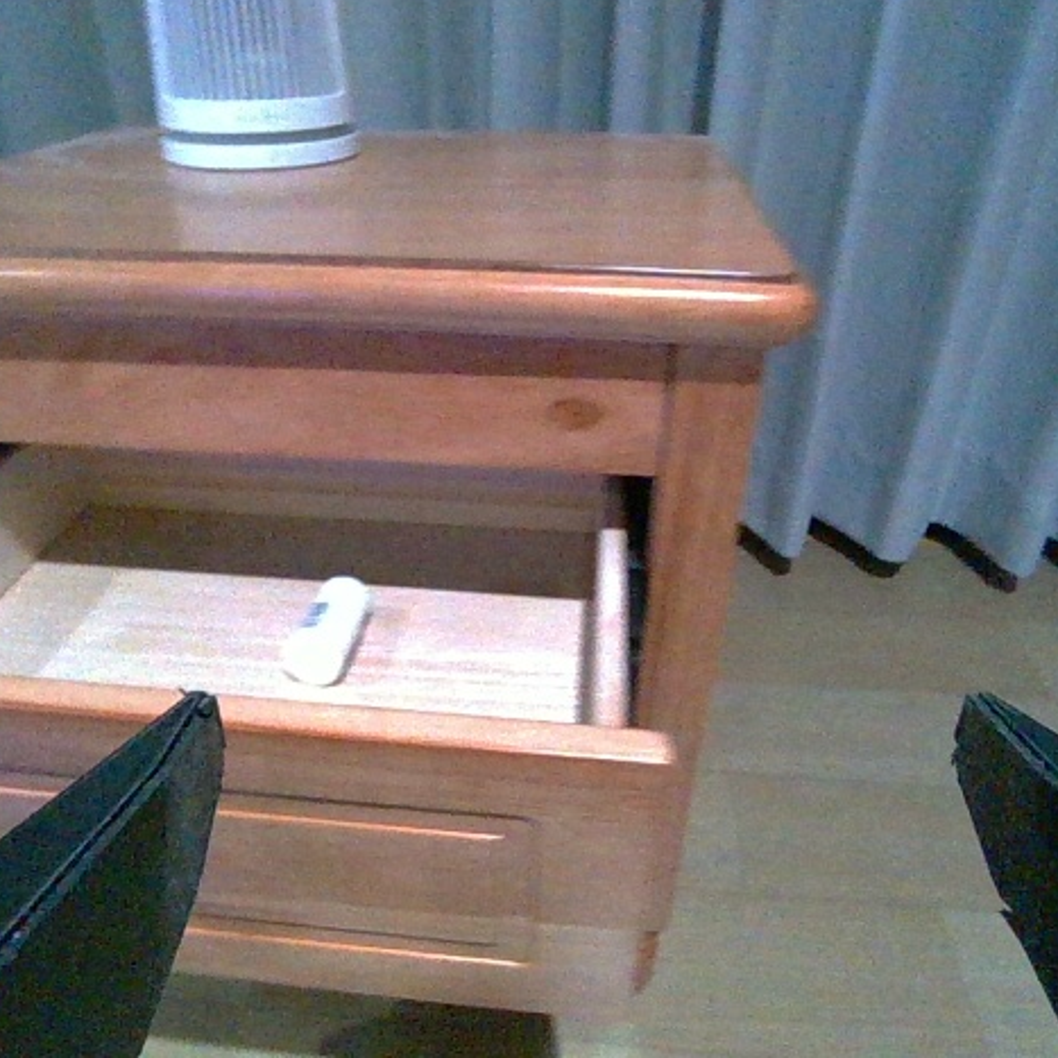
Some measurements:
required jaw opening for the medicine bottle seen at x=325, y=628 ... 33 mm.
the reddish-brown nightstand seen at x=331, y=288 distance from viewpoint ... 357 mm.
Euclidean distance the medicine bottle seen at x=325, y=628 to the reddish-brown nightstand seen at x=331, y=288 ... 181 mm.
